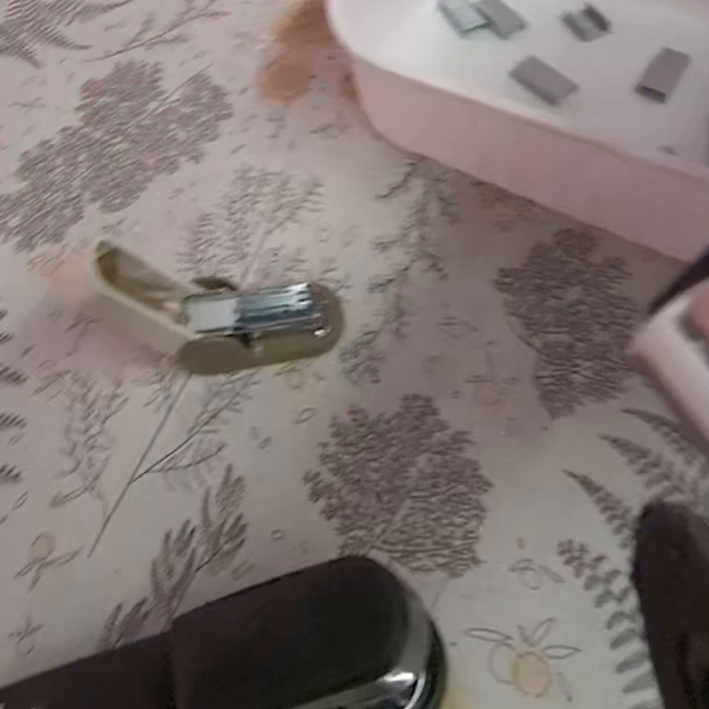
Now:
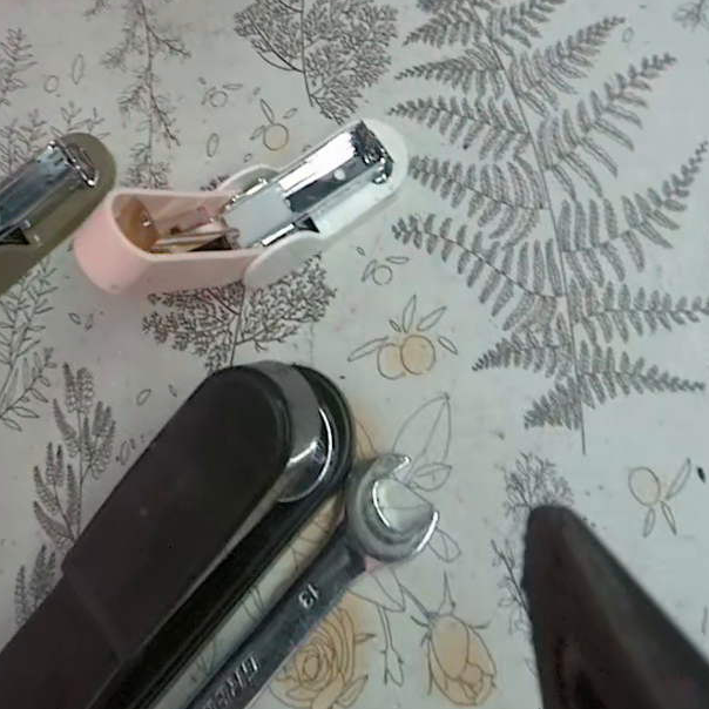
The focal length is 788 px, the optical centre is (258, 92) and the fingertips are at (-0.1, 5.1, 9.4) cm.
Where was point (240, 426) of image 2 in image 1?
[359, 611]
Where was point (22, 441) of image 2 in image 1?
[168, 502]
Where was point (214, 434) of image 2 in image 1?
[335, 603]
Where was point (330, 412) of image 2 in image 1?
[428, 667]
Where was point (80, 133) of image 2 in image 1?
[328, 287]
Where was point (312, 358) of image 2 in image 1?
[434, 607]
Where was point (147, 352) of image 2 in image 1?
[297, 501]
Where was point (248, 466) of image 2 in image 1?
[350, 651]
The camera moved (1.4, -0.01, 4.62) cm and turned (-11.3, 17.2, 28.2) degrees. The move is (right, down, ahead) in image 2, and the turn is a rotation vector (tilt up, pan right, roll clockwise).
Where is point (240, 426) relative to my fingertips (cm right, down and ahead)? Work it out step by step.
Match in image 1: (359, 611)
Lens distortion: small, but non-square pixels can throw off triangulation
Depth ≈ 18.0 cm
Right of the camera ≈ -0.4 cm
Down from the camera ≈ 7.1 cm
Offset = (right, down, depth) − fingertips = (-0.4, 7.1, 18.0) − (-0.1, 5.1, 9.4) = (-0.3, 2.0, 8.6) cm
Would closing now pinch that exact spot? no
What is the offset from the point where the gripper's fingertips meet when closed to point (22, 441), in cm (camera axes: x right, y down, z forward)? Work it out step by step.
Match in image 1: (168, 502)
Lens distortion: small, but non-square pixels can throw off triangulation
Depth ≈ 25.1 cm
Right of the camera ≈ -7.5 cm
Down from the camera ≈ 10.4 cm
Offset = (right, down, depth) − fingertips = (-7.5, 10.4, 25.1) − (-0.1, 5.1, 9.4) = (-7.4, 5.3, 15.7) cm
Would closing now pinch that exact spot? no
